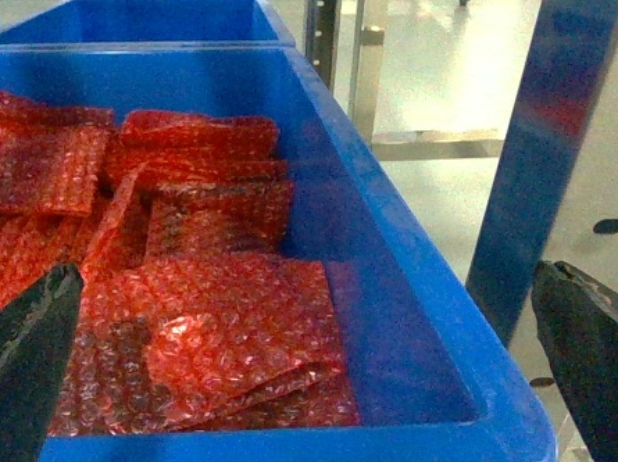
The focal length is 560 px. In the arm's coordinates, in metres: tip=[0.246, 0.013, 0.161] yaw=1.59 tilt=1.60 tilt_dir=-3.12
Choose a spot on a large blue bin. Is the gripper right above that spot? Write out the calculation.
Large blue bin: pixel (452, 412)
Where the gripper would land: (291, 444)
Gap right in the image ≈ 0.043 m
Gap up in the image ≈ 0.020 m
Image right, in the arm's axes = (cos(yaw), sin(yaw)) = (cos(1.59), sin(1.59)) = (-0.019, 1.000)
Image up, in the arm's axes = (-sin(yaw), cos(yaw)) = (-1.000, -0.019)
Move = gap right × image right + gap up × image up = 0.043 × (-0.019, 1.000) + 0.020 × (-1.000, -0.019) = (-0.021, 0.043) m
New position = tip + move = (0.246, 0.013) + (-0.021, 0.043) = (0.225, 0.056) m
Distance to move = √((-0.021)² + 0.043²) = 0.048 m
Lined up (within 0.02 m)? 0.048 ≥ 0.02, so no
